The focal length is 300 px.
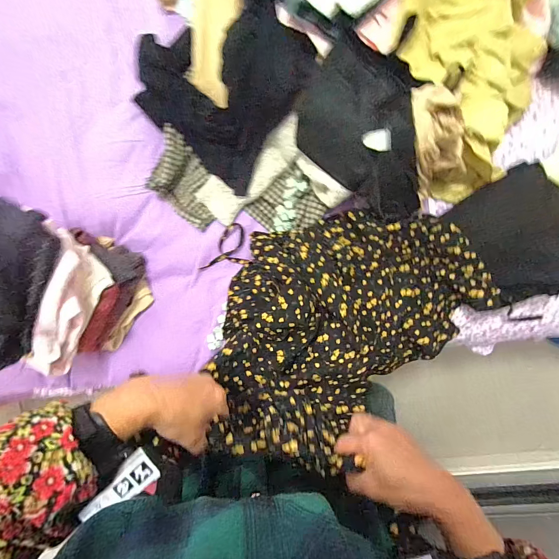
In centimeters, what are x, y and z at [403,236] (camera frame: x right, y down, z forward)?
(21.8, -7.4, 53.0)

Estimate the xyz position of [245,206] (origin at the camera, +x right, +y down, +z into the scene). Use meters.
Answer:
(-0.065, -0.143, 0.606)

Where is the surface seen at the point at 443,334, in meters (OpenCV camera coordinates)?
(0.300, 0.102, 0.550)

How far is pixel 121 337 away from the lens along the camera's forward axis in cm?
66.2

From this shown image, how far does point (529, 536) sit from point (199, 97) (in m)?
1.392

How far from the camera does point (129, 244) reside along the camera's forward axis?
66.5 cm

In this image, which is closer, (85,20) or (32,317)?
(32,317)

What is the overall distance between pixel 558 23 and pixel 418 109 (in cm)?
26.2

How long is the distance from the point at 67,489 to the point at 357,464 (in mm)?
263

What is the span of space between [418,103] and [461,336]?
1.346 ft

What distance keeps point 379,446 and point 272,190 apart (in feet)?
1.474

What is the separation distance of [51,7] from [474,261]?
3.290ft

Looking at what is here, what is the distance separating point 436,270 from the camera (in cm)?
52.2

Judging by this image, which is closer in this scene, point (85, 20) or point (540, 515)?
point (85, 20)

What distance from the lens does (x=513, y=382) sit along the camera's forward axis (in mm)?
968

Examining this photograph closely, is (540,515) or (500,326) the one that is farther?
(540,515)

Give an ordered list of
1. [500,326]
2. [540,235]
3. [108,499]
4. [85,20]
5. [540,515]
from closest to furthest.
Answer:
[108,499] → [540,235] → [500,326] → [85,20] → [540,515]

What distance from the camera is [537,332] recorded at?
1.819 ft

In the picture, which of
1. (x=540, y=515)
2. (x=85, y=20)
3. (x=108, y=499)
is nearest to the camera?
(x=108, y=499)

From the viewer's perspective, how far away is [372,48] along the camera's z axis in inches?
18.82

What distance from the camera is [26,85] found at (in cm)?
68.5

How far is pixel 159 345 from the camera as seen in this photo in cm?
65.8

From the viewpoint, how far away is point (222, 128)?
1.724 ft
